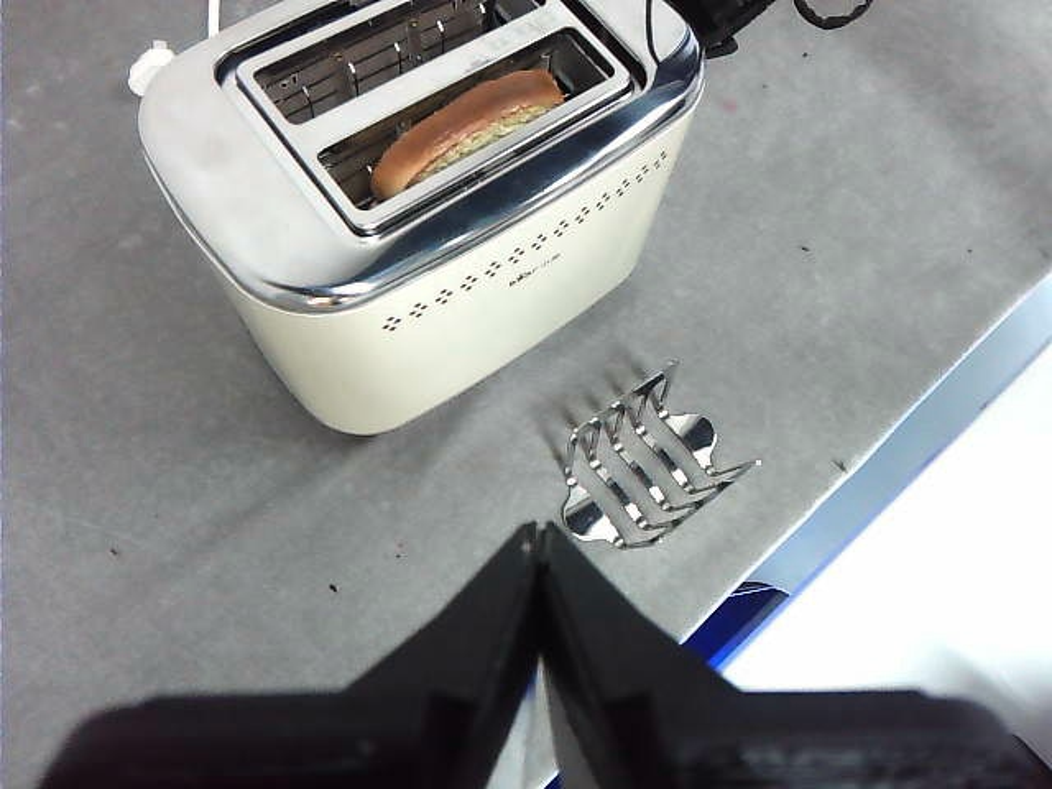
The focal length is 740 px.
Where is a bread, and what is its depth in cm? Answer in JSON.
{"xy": [495, 107], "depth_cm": 32.1}
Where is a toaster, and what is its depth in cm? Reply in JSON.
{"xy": [385, 304], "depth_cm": 30.7}
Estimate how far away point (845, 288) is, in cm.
53.0
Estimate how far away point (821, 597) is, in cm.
44.9
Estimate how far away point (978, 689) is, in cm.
43.3
